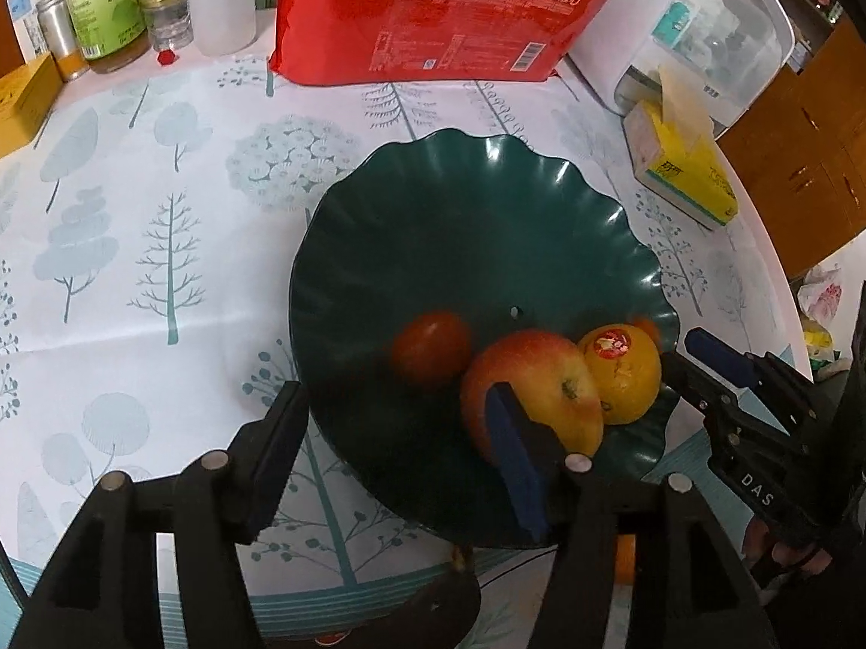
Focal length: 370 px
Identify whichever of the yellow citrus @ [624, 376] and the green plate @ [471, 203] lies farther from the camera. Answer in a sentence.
Out of the yellow citrus @ [624, 376] and the green plate @ [471, 203], the one further from the camera is the green plate.
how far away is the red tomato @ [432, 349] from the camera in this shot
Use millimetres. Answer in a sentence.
The red tomato @ [432, 349] appears at a camera distance of 154 mm.
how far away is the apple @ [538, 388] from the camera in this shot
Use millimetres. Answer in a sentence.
From where the picture was taken, the apple @ [538, 388] is about 123 mm away.
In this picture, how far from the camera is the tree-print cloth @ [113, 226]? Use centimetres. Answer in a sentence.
The range from the camera to the tree-print cloth @ [113, 226] is 17.9 cm.
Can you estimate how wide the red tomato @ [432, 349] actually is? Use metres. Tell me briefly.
The estimated width of the red tomato @ [432, 349] is 0.036 m.
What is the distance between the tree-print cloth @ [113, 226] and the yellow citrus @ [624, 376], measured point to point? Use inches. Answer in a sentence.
A string stretched from the tree-print cloth @ [113, 226] to the yellow citrus @ [624, 376] would measure 11.7 in.
